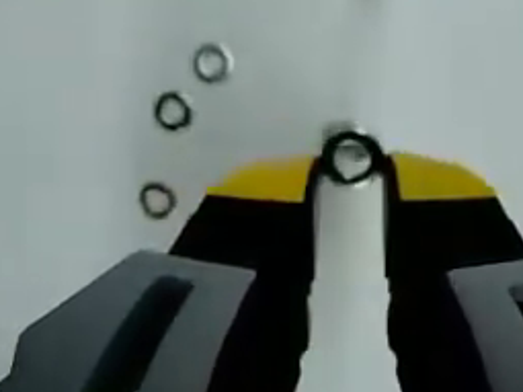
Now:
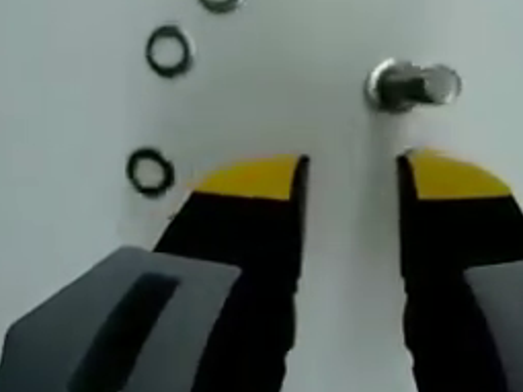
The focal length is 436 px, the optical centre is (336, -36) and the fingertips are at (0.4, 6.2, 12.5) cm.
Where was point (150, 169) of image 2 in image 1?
[157, 198]
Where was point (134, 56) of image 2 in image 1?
[142, 114]
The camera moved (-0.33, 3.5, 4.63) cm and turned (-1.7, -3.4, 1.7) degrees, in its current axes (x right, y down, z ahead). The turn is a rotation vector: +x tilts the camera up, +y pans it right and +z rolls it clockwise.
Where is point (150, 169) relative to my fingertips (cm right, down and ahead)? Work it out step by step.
Match in image 1: (157, 198)
Lens distortion: too large to triangulate
Depth ≈ 13.5 cm
Right of the camera ≈ -6.8 cm
Down from the camera ≈ 7.4 cm
From the fingertips = (right, down, depth) - fingertips = (-6.8, 7.4, 13.5) - (0.4, 6.2, 12.5) = (-7.2, 1.2, 1.0) cm
Between the fingers? no
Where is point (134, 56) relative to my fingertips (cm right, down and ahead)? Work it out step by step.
Match in image 1: (142, 114)
Lens distortion: too large to triangulate
Depth ≈ 14.7 cm
Right of the camera ≈ -7.5 cm
Down from the camera ≈ 3.4 cm
From the fingertips = (right, down, depth) - fingertips = (-7.5, 3.4, 14.7) - (0.4, 6.2, 12.5) = (-7.9, -2.8, 2.2) cm
Between the fingers? no
